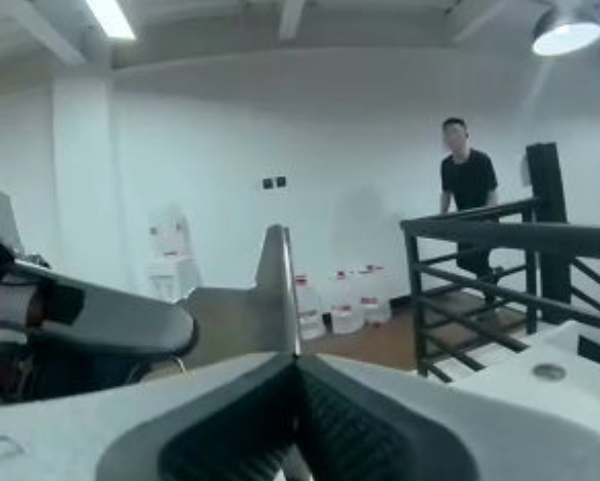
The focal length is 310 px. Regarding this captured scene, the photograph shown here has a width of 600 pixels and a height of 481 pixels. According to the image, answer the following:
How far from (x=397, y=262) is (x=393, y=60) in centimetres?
203.7

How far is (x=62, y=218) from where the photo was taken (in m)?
2.313

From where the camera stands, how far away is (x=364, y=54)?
271.9cm

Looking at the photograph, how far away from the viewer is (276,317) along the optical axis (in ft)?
0.633

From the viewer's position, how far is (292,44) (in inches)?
101.97

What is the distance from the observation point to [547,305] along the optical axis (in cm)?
79.5

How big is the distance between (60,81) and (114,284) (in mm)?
1887

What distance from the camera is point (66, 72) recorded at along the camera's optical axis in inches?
84.52

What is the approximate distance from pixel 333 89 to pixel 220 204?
1516mm

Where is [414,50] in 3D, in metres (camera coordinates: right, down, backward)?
(1.209, -1.967, -2.792)

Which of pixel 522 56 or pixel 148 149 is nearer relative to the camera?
pixel 148 149

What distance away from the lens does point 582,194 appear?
3.372 m

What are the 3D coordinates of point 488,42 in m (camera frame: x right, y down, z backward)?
(2.269, -2.311, -2.937)

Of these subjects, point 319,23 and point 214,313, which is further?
point 319,23

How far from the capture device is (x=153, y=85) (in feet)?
8.027

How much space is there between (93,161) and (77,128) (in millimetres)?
341

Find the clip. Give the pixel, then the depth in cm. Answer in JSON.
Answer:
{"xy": [278, 278], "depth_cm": 21.1}

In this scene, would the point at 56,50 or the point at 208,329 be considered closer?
the point at 208,329

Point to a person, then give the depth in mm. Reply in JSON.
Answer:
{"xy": [465, 165], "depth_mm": 2150}
